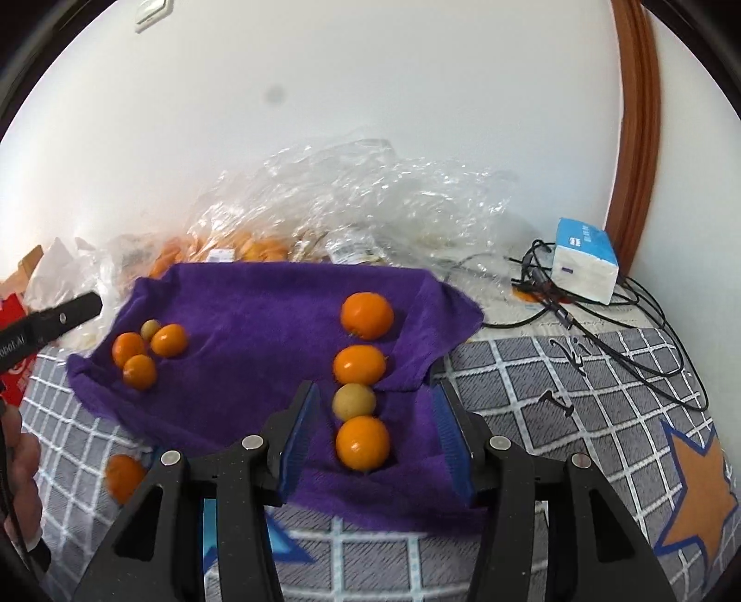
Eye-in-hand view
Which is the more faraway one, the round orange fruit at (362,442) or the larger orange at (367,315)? the larger orange
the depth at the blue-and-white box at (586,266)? 26.7 cm
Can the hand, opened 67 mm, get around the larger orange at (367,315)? yes
